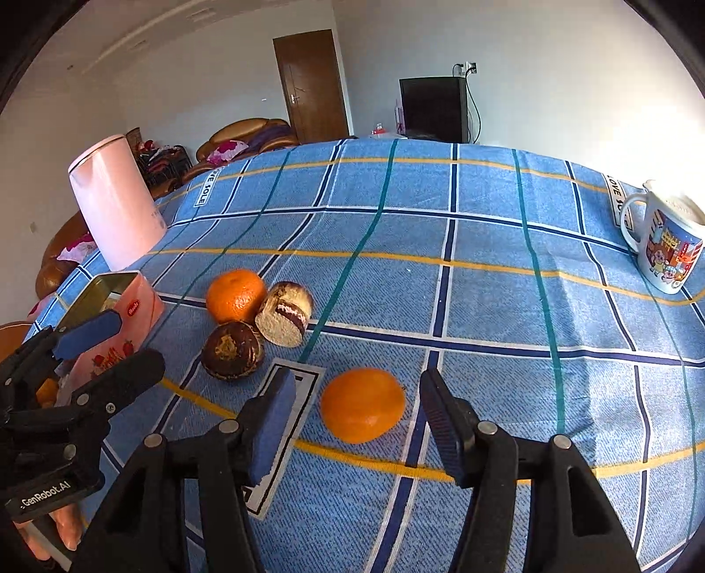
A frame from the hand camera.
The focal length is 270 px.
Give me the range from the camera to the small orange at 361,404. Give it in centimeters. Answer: 11.0 cm
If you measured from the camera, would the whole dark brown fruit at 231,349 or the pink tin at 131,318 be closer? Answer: the whole dark brown fruit
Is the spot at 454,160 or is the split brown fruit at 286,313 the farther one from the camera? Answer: the spot at 454,160
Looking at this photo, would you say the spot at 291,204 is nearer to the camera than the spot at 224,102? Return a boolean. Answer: true
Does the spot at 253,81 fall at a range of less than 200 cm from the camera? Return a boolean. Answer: false
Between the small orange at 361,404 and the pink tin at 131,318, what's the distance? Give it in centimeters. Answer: 22.2 cm
